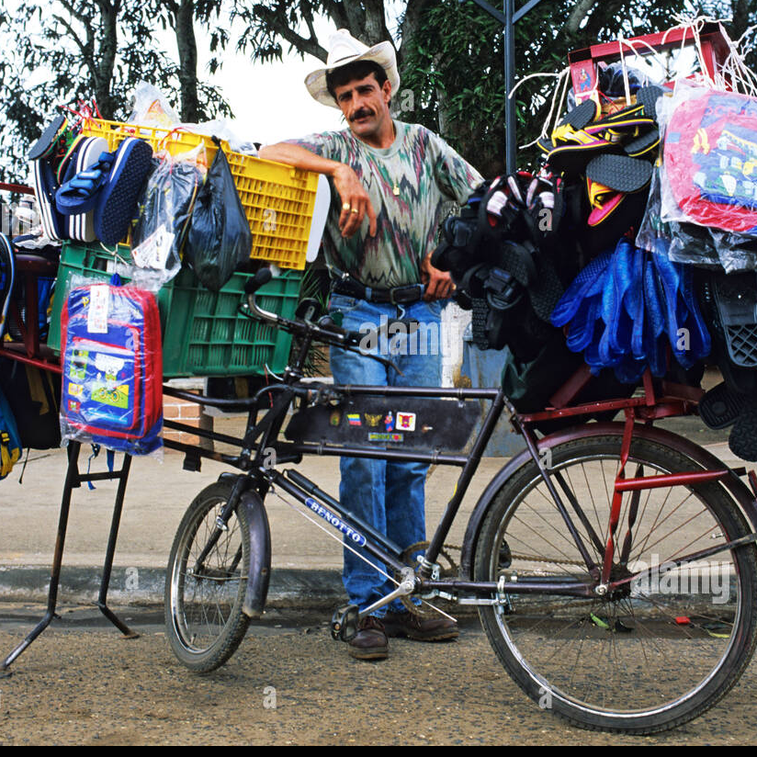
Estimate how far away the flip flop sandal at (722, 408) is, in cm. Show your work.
Edges: (731, 387), (707, 427)
Actual span ≈ 12.8 cm
Apparent span = √((731 − 707)² + (427 − 387)²) = 47 px
Focal length ≈ 1000 px
Depth = focal length × actual span / apparent span = 1000 × 12.8 / 47 = 272.3 cm
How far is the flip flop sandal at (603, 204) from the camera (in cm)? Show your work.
Edges: (588, 177), (588, 225)
Actual span ≈ 12.5 cm
Apparent span = 225 − 177 = 48 px
Depth = focal length × actual span / apparent span = 1000 × 12.5 / 48 = 260.4 cm
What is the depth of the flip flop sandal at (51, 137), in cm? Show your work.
Edges: (66, 116), (29, 159)
Actual span ≈ 17.3 cm
Apparent span = √((66 − 29)² + (159 − 116)²) = 57 px
Depth = focal length × actual span / apparent span = 1000 × 17.3 / 57 = 303.5 cm
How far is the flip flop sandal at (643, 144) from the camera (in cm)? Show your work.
Edges: (623, 151), (659, 136)
Actual span ≈ 9.8 cm
Apparent span = √((659 − 623)² + (151 − 136)²) = 39 px
Depth = focal length × actual span / apparent span = 1000 × 9.8 / 39 = 251.3 cm
